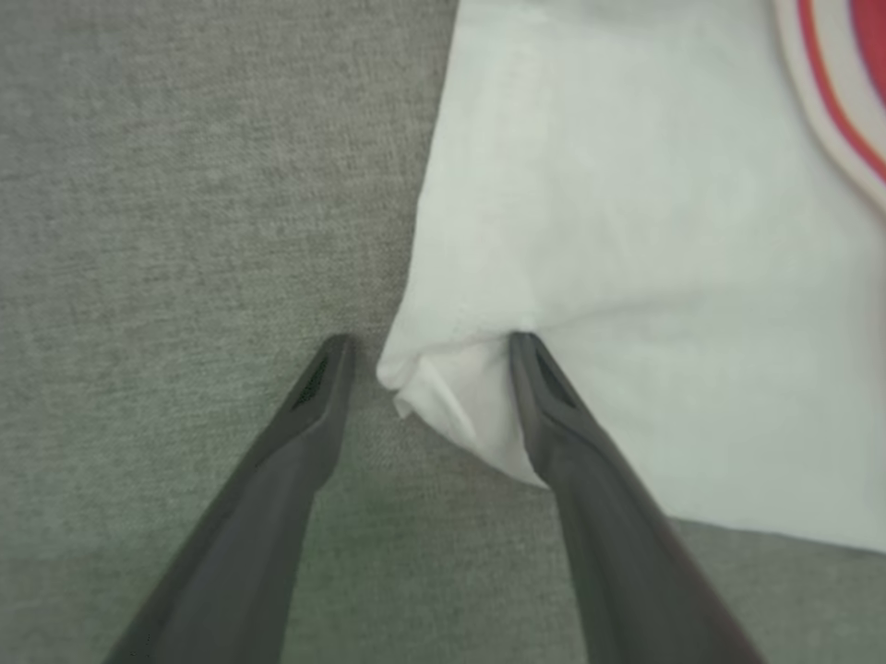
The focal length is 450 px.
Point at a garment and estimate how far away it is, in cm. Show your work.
Location: (649, 227)
Edge pixels: (675, 516), (780, 45)
Span in the image = √((780 - 675)² + (516 - 45)²) = 483 px
Actual span ≈ 11.0 cm
Depth = focal length · actual span / span in the image = 450 · 11.0 / 483 = 10.2 cm
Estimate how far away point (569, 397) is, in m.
0.09
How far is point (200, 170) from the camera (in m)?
0.09
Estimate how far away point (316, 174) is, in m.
0.09
